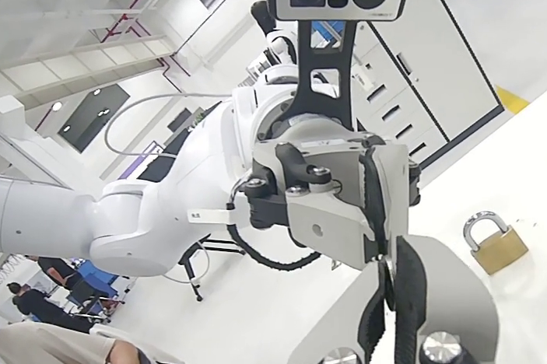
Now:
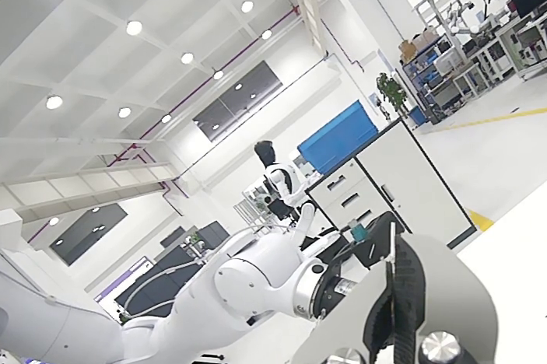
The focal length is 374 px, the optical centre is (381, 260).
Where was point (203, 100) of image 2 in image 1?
out of view
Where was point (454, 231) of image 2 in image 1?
[478, 110]
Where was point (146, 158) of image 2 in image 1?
[140, 30]
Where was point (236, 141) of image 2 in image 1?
[235, 7]
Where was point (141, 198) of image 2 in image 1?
[141, 77]
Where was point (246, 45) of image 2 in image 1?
out of view
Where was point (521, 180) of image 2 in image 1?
out of view
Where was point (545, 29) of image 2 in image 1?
out of view
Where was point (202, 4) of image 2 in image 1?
out of view
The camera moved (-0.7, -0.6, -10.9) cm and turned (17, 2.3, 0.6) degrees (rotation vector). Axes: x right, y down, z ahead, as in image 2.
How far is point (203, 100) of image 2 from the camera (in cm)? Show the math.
Same point in image 1: out of view, so can't triangulate
Depth by eye ≈ 611.9 cm
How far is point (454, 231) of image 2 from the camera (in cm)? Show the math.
Same point in image 1: (478, 110)
Lens distortion: small
Without the rotation = (478, 110) rotated by (-17, -2.3, -0.6) degrees = (455, 228)
Parallax in y = 228 − 231 = -3 px, too small to triangulate
Depth by eye ≈ 228.3 cm
